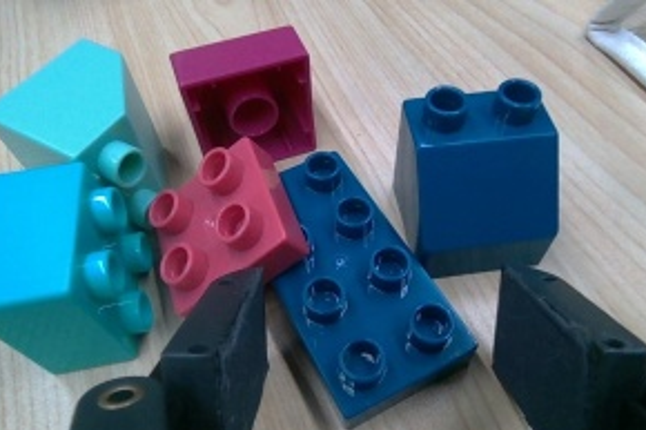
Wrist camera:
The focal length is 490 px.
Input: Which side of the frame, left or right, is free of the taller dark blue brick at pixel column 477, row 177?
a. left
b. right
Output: a
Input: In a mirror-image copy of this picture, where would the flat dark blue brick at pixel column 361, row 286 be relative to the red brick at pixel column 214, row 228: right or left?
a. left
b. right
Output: a
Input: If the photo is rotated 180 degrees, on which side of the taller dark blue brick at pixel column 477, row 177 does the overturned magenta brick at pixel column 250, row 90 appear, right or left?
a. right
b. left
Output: a
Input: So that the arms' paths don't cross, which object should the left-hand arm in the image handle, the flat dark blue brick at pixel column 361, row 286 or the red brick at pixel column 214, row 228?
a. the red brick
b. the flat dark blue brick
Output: a
